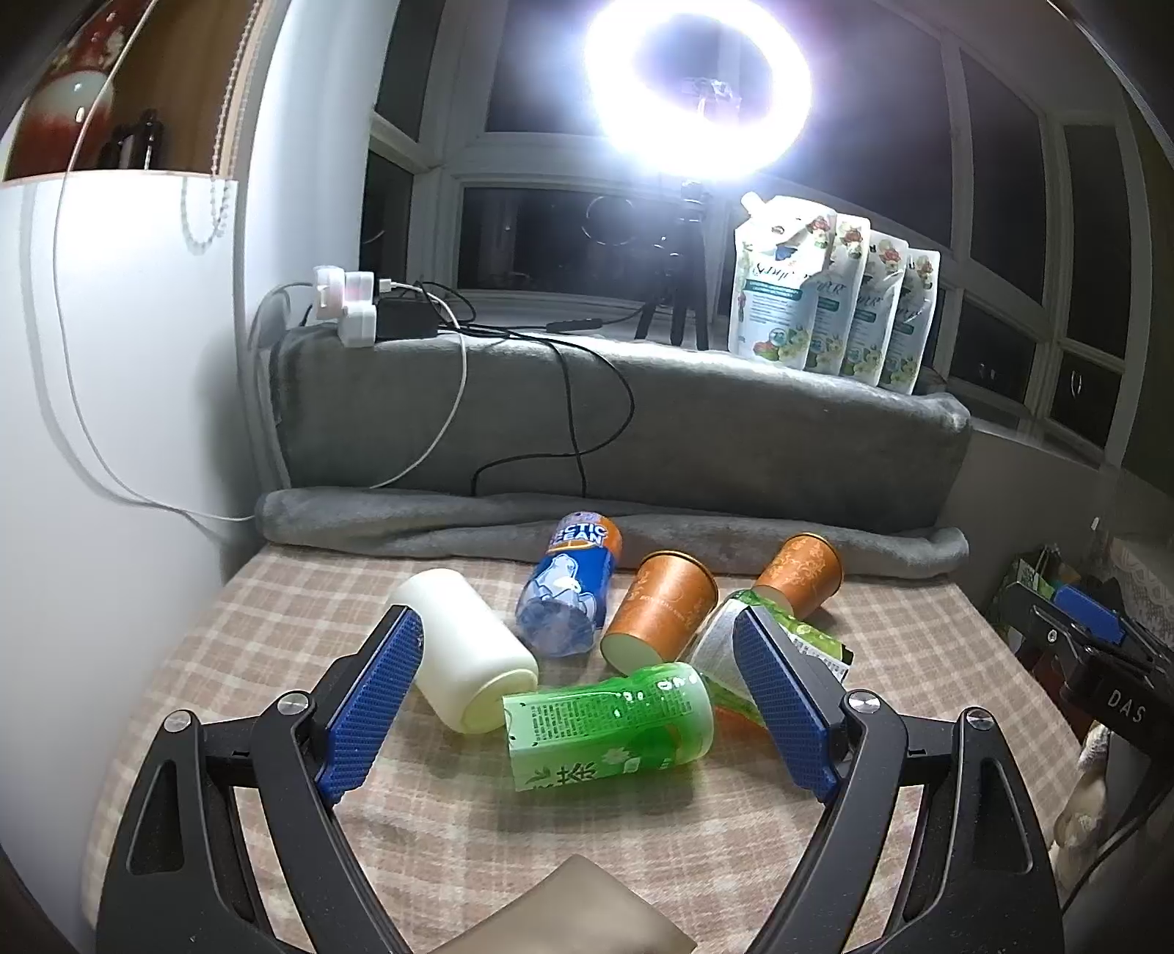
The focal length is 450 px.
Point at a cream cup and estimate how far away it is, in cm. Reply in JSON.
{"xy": [464, 648], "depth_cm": 24.5}
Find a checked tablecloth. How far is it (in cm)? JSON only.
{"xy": [455, 830], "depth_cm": 19.3}
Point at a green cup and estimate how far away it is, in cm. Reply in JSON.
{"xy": [608, 725], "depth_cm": 21.9}
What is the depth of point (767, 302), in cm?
48.7
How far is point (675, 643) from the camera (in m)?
0.292
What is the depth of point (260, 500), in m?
0.386
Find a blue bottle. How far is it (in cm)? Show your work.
Position in the image: (569, 583)
Edges: (530, 576), (607, 593)
Apparent span = sqrt((607 - 530)^2 + (593 - 576)^2) = 79 px
Real span: about 5.7 cm
Distance from the camera = focal length * real span / apparent span = 450 * 5.7 / 79 = 32.5 cm
